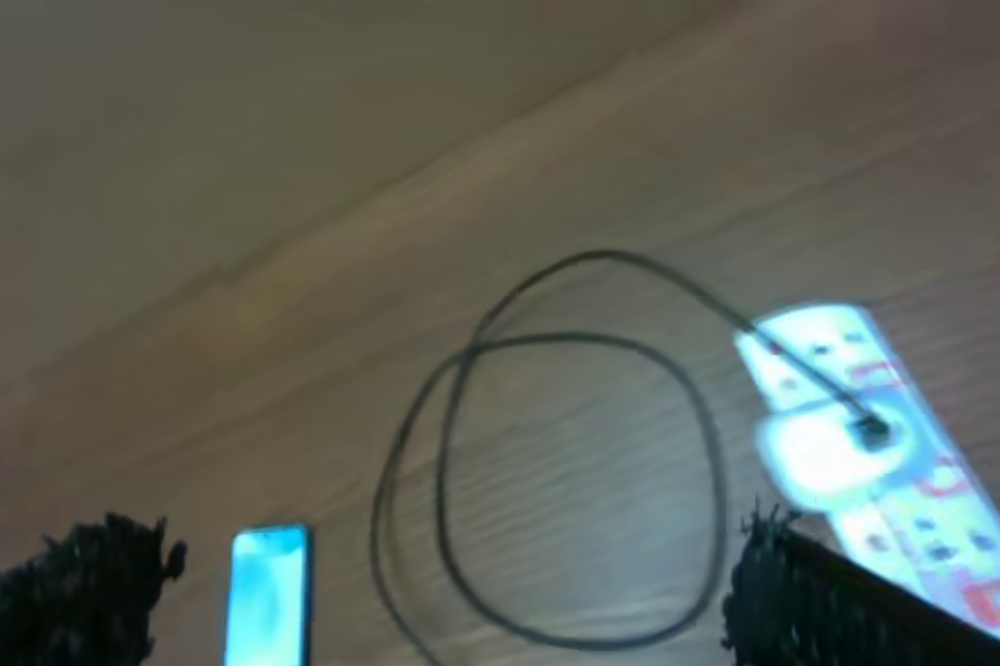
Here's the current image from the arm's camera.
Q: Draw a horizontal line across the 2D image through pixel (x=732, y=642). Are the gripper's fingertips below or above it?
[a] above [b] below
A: a
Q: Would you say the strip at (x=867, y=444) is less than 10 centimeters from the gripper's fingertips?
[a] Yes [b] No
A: b
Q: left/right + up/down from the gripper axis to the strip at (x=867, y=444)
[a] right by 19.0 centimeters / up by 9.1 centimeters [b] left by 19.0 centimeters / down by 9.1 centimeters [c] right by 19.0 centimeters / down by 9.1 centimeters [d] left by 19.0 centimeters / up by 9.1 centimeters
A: c
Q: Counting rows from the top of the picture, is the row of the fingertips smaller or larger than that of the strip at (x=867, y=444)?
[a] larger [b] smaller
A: a
